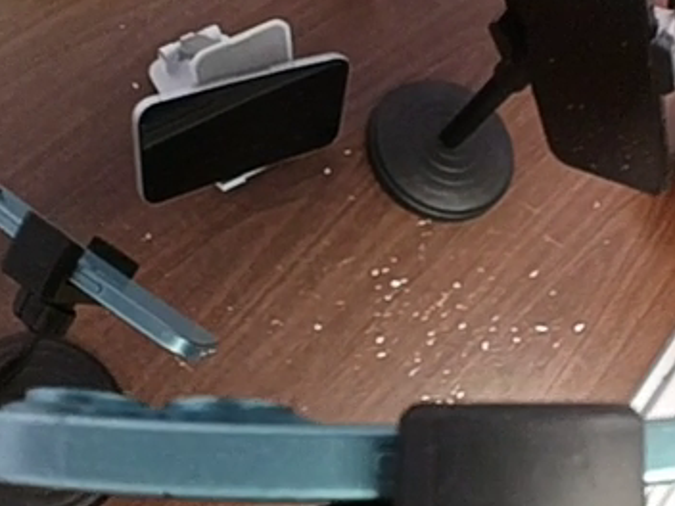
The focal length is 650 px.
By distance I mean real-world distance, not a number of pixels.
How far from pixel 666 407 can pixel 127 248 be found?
414 mm

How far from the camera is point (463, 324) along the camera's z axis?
0.435 m

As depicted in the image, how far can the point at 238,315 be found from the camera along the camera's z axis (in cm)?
40.5

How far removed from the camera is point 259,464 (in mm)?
61

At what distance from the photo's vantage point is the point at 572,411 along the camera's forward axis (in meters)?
0.060

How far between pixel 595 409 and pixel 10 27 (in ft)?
1.630

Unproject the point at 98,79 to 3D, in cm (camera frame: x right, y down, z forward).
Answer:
(-17.3, -12.3, 43.2)

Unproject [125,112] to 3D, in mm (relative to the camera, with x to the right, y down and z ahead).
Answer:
(-149, -98, 430)

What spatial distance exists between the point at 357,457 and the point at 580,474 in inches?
0.87

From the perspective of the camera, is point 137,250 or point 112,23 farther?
point 112,23

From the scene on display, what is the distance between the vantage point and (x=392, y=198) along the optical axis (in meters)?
0.451

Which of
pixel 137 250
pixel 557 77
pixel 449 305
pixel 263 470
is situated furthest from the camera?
pixel 449 305

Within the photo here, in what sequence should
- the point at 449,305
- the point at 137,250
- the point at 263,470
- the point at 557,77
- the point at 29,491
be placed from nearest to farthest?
the point at 263,470 < the point at 557,77 < the point at 29,491 < the point at 137,250 < the point at 449,305

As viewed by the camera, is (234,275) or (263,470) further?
(234,275)

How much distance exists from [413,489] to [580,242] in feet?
1.502

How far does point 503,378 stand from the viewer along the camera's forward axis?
1.408 feet

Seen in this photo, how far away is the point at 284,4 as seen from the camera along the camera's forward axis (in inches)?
19.01

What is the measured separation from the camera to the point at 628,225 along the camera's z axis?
49.2 centimetres

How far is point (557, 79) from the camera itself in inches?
11.13

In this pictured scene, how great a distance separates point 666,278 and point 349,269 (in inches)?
10.56

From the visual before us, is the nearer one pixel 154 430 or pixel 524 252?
pixel 154 430

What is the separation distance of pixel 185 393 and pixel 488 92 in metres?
0.259

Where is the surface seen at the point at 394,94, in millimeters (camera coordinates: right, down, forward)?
(40, -115, 461)
